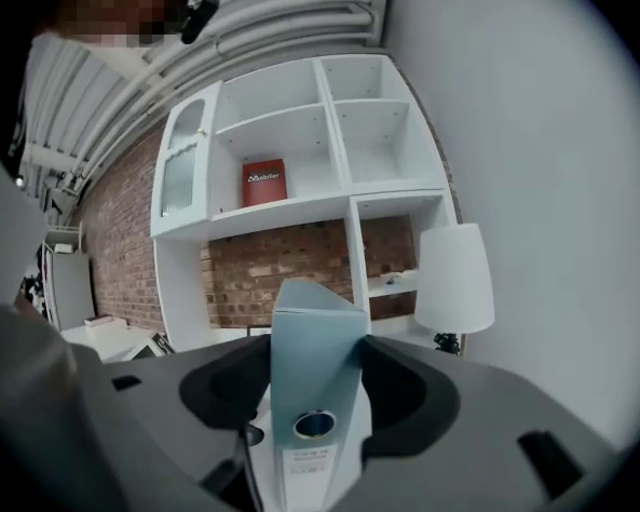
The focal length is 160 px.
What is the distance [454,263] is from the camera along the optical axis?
0.225 m

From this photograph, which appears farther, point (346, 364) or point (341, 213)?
point (341, 213)

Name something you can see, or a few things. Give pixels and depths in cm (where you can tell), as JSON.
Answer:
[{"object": "red box", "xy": [262, 182], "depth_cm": 59.1}, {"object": "spine label", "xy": [308, 460]}]

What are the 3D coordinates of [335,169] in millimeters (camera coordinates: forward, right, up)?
(478, 48, 274)

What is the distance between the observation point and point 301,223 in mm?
645

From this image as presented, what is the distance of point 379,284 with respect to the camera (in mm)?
452

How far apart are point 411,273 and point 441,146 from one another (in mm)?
754

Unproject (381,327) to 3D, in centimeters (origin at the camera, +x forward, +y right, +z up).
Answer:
(60.9, 25.0, -29.1)

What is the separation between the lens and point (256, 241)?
741 mm

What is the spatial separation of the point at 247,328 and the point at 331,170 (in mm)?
777

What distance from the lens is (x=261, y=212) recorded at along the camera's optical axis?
442 millimetres

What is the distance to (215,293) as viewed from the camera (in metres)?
0.761

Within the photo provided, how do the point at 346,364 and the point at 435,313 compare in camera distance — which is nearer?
the point at 346,364

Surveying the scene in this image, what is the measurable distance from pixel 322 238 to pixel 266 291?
360 millimetres

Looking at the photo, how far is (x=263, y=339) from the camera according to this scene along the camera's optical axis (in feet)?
0.279

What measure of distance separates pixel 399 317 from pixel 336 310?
65.0cm

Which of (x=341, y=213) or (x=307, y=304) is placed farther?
(x=341, y=213)

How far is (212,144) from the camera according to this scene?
1.419 feet
